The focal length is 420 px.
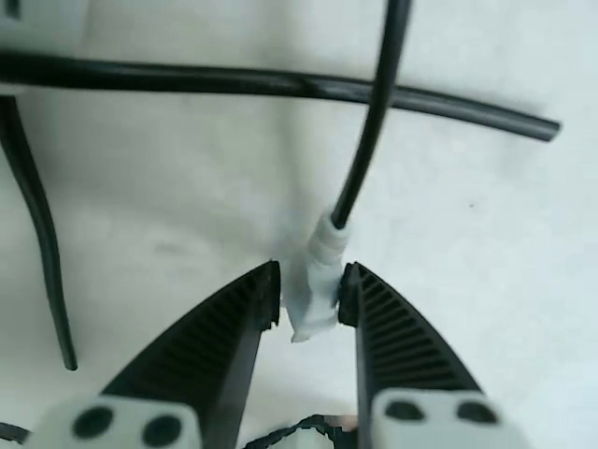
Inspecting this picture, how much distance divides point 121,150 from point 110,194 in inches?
0.63

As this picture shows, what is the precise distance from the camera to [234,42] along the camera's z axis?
0.287 feet

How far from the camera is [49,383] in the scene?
195 mm

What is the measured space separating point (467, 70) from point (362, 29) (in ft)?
0.085

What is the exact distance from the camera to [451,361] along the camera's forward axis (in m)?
0.089

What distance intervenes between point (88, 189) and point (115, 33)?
0.046 meters

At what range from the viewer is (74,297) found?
0.150m

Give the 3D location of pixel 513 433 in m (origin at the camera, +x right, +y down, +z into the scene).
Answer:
(0.036, 0.035, 0.070)

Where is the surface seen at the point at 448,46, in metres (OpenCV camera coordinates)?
(0.032, -0.036, 0.089)

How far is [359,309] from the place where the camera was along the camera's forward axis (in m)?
0.110

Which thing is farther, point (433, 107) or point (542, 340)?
point (542, 340)

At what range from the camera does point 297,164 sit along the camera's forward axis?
110 millimetres

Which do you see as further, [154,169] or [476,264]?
[476,264]

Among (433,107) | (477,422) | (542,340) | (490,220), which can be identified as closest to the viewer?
(477,422)

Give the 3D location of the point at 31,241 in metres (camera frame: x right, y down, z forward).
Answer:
(-0.079, 0.007, 0.129)

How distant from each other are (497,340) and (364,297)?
0.097m

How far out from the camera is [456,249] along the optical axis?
0.135 metres

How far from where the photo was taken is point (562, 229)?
0.130 meters

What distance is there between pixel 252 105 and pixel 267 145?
0.012m

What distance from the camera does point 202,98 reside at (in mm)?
96

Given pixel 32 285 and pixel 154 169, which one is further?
pixel 32 285

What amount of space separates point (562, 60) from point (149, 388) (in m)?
0.110

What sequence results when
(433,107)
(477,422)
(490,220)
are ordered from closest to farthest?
1. (477,422)
2. (433,107)
3. (490,220)
